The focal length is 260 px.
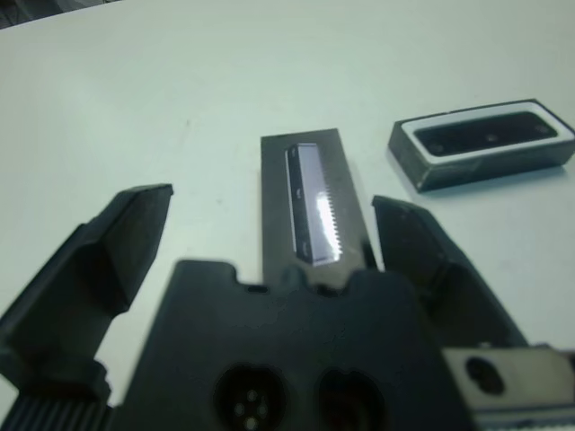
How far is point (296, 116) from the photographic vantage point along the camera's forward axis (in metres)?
0.246

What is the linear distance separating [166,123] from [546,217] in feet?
1.008

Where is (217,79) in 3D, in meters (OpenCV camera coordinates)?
(-0.063, -0.154, 0.295)

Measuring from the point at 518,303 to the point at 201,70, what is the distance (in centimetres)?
35.1

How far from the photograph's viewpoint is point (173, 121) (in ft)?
0.849

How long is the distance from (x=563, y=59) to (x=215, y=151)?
367 mm

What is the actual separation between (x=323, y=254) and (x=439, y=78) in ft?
0.769

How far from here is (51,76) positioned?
34.7 cm

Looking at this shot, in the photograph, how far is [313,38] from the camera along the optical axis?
32.3cm

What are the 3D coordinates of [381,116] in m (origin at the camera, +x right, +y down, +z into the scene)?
(0.094, -0.089, 0.233)

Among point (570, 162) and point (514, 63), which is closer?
point (570, 162)

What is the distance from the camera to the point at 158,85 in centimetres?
29.9

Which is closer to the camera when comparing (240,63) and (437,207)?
(437,207)

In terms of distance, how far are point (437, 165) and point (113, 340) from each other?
22.3cm

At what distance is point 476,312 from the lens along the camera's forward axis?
0.066 metres

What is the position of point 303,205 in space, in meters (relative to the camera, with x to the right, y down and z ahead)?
(0.017, -0.007, 0.154)

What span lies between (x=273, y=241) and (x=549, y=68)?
0.331 metres

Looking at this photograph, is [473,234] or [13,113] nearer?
[473,234]

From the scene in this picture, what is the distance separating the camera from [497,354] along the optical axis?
0.049 m

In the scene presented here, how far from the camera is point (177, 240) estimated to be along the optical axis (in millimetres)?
185

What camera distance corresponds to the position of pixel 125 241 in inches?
3.28
